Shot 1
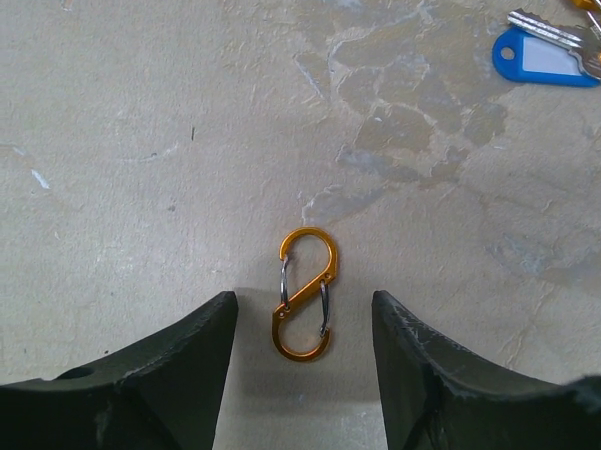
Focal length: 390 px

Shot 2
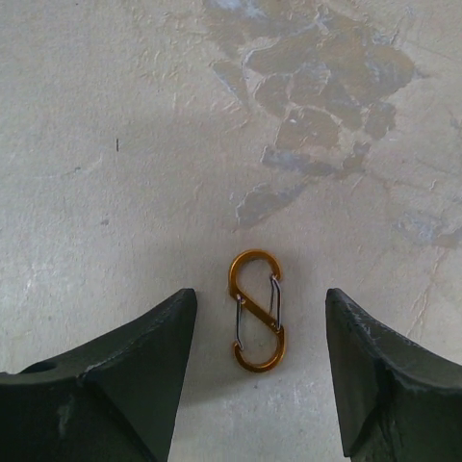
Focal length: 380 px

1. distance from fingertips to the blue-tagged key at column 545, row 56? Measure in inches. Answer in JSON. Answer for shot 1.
{"estimate_in": 5.4}
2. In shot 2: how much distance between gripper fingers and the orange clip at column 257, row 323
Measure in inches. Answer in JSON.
{"estimate_in": 0.7}
